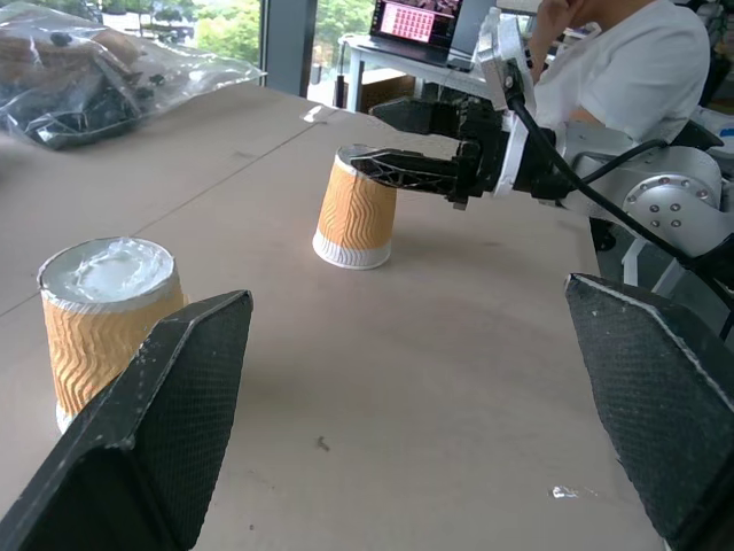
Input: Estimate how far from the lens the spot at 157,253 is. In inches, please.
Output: ~8.3 inches
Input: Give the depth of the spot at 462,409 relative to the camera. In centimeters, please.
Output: ~27.4 centimeters
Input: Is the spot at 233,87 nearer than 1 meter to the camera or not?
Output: Yes
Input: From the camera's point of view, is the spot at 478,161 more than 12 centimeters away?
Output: Yes
